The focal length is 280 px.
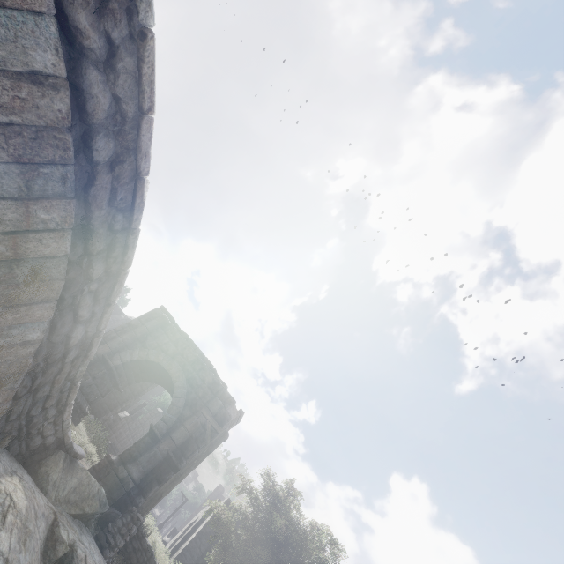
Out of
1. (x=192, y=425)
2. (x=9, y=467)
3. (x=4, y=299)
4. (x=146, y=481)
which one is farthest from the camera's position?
(x=192, y=425)

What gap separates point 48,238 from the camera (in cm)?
303

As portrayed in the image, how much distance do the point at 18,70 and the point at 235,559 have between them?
24.8 metres

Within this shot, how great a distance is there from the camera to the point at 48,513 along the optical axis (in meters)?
5.46

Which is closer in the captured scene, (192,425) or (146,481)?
(146,481)

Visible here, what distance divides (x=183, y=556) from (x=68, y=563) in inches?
878

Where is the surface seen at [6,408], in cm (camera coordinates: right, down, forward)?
(-432, 198, 442)

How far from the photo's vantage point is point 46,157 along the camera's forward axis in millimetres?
2523

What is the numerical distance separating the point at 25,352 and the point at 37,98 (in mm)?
3378

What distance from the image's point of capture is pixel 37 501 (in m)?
5.08

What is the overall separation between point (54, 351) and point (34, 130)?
3.42 meters

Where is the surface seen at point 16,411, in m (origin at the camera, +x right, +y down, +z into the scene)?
(-4.45, 2.16, 4.72)

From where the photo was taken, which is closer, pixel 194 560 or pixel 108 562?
pixel 108 562

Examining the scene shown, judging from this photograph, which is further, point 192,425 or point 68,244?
point 192,425

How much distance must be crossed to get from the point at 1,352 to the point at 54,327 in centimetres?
60

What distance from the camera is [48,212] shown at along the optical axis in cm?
286

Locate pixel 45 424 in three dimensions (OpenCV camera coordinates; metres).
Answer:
(-4.73, 2.84, 5.63)

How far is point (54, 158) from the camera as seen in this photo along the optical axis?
2.57 metres

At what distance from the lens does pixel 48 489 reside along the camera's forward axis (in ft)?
20.0

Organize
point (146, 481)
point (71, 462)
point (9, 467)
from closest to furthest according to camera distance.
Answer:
point (9, 467) < point (71, 462) < point (146, 481)

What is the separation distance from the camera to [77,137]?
2.62 meters

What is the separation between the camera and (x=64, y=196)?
9.48 ft

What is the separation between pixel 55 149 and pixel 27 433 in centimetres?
576
